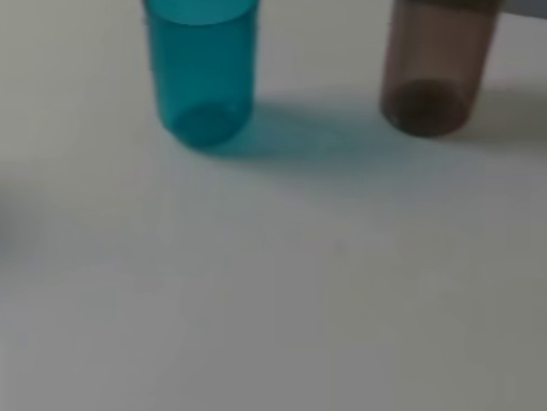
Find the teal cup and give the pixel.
(x=200, y=51)

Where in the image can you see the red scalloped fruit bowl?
No red scalloped fruit bowl visible.

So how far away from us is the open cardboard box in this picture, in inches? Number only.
No open cardboard box in this image.

